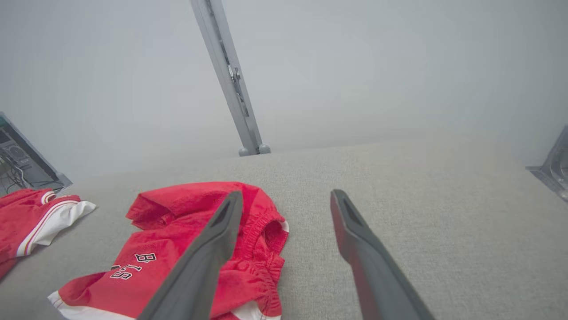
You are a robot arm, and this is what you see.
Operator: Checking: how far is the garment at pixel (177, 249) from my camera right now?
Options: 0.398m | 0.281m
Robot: 0.281m
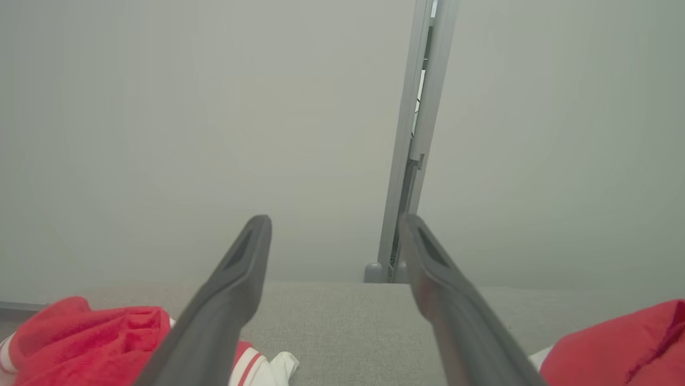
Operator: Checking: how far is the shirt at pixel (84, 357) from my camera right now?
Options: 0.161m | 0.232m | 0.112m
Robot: 0.232m
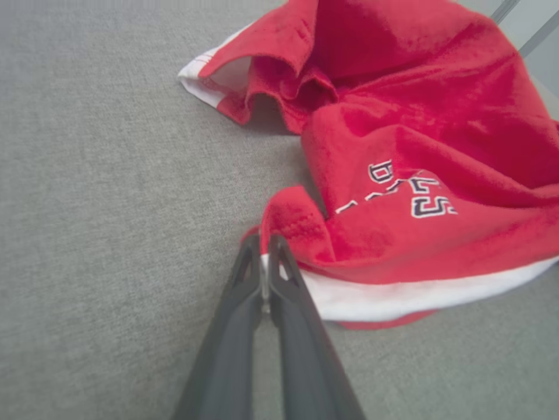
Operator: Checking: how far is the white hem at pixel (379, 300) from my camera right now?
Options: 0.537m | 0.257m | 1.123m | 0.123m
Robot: 0.123m
